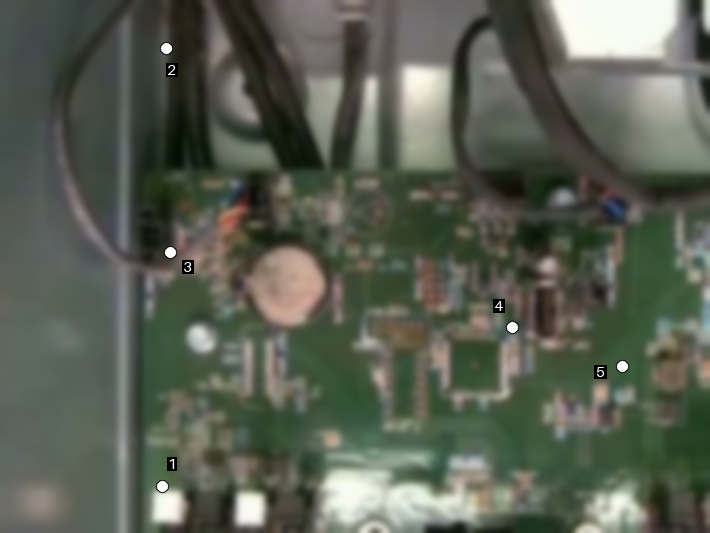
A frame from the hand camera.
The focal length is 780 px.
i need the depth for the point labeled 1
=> 0.212 m
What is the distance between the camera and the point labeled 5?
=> 0.198 m
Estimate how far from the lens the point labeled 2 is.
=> 0.225 m
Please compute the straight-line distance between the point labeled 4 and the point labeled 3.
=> 0.092 m
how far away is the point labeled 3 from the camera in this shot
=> 0.209 m
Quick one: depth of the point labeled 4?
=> 0.201 m
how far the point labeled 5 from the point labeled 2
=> 0.154 m
